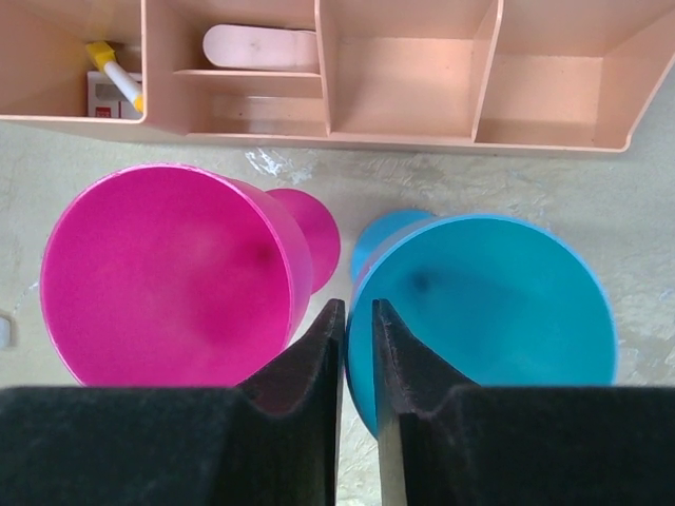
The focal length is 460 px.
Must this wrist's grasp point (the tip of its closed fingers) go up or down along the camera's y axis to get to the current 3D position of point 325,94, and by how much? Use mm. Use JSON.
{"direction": "up", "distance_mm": 99}

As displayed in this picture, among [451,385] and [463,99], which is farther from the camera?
[463,99]

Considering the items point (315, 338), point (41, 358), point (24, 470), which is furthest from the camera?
point (41, 358)

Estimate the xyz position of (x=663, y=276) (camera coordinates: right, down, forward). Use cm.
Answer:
(21.0, 1.5, 28.0)

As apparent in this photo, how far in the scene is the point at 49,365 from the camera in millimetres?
340

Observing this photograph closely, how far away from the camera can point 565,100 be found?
10.82 inches

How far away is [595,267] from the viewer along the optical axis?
286mm

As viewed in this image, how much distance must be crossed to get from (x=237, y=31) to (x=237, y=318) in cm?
15.0

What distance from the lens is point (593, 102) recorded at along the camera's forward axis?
0.273 meters

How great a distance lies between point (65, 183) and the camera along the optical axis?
32.3 centimetres

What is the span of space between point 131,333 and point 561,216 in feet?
0.826

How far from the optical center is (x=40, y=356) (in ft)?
1.116

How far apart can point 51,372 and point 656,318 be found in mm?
422

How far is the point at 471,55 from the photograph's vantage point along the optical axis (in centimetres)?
25.7

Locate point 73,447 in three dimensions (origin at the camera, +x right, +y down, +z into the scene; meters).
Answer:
(-0.018, 0.013, 0.032)

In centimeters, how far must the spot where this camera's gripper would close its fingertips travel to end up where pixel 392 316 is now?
2.8

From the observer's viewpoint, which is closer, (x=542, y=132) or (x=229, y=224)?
(x=229, y=224)

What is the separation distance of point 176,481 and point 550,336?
14.5 centimetres

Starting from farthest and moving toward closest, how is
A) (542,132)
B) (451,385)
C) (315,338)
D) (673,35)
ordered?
(542,132)
(673,35)
(315,338)
(451,385)

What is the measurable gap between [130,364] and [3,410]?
0.147 m

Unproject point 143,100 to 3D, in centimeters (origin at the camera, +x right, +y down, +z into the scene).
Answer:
(-9.0, -7.1, 21.8)

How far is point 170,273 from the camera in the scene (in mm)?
211

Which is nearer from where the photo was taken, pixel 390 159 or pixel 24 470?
pixel 24 470

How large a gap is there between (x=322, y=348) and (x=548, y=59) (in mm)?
260

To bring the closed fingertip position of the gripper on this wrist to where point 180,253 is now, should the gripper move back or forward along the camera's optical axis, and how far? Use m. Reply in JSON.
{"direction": "forward", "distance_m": 0.068}

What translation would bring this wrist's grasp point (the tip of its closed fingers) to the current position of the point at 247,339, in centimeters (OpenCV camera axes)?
(-4.7, 2.1, 5.8)

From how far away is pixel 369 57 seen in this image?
0.864ft
